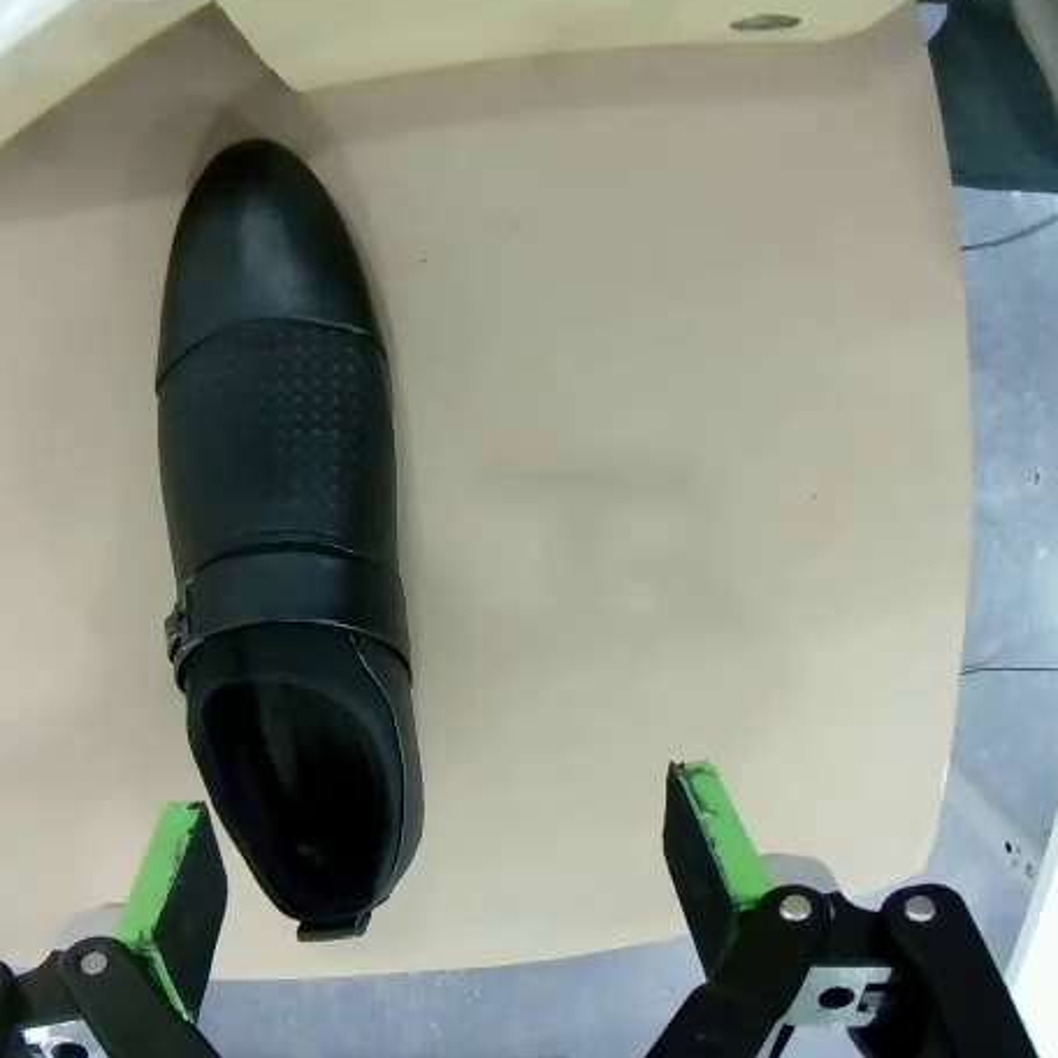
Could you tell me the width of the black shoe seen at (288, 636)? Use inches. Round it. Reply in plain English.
A grasp on the black shoe seen at (288, 636) requires a jaw opening of about 3 inches.

